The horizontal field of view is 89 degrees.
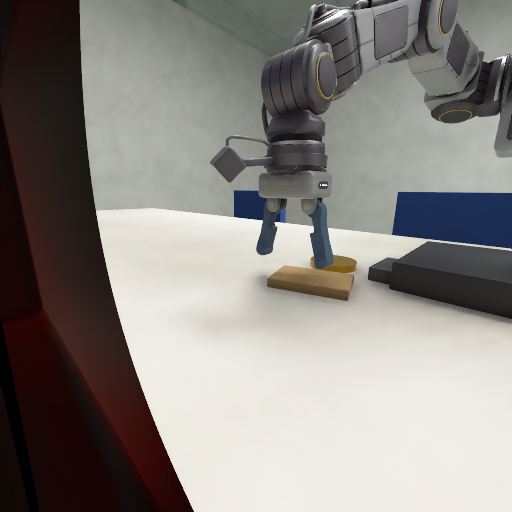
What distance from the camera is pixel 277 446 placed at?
4.45 inches

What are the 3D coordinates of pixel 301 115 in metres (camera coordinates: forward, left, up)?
(0.253, -0.045, 0.138)

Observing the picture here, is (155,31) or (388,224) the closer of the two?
(155,31)

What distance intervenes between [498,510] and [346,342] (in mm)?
105

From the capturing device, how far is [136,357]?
0.565 feet

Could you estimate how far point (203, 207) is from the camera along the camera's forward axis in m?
4.90

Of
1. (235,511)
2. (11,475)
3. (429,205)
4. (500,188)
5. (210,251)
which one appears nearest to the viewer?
(11,475)

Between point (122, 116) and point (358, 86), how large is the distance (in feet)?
13.03

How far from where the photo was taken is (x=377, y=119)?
447.0 centimetres

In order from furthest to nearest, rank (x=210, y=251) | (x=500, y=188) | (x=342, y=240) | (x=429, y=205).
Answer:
1. (x=500, y=188)
2. (x=429, y=205)
3. (x=342, y=240)
4. (x=210, y=251)

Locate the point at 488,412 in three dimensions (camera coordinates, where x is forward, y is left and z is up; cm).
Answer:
(13.2, -11.9, -8.0)

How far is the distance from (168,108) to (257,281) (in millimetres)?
4679

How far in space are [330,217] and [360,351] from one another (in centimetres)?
548.4

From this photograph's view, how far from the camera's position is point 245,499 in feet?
0.31

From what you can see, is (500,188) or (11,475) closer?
(11,475)

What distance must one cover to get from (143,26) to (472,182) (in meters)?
5.22

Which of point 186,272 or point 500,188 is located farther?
point 500,188

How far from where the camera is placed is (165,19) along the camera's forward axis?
3838 millimetres

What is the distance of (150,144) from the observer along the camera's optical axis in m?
4.00

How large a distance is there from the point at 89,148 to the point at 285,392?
4.26m

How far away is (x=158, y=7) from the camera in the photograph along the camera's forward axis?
3.74 metres

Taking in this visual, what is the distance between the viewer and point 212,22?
4.36 m

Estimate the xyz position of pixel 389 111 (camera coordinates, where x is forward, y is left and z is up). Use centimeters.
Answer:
(432.6, -224.0, 242.5)
